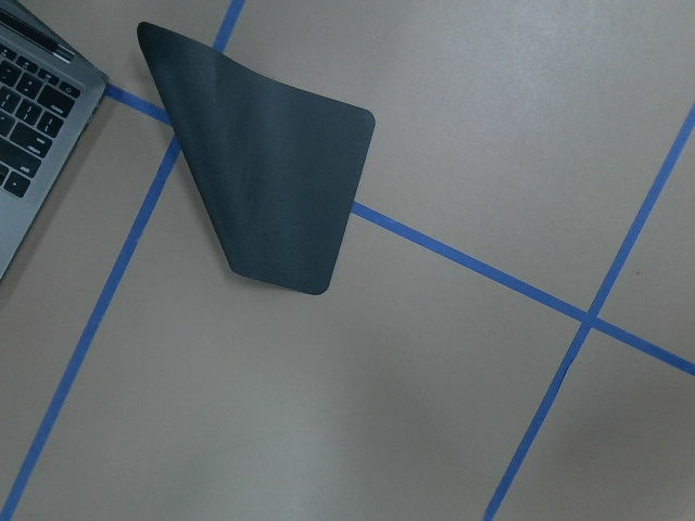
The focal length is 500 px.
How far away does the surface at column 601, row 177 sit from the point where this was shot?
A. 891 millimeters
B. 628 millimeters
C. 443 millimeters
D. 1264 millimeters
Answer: C
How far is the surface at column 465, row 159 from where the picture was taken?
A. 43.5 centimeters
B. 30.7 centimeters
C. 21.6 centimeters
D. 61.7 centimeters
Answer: A
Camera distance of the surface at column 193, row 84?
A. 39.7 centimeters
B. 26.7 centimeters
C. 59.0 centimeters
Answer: A
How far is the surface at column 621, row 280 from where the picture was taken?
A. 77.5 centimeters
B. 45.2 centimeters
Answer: B
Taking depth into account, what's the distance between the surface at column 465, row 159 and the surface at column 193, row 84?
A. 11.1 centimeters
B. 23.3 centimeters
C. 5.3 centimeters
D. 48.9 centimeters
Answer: B
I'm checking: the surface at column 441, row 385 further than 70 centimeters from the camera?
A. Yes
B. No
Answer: B
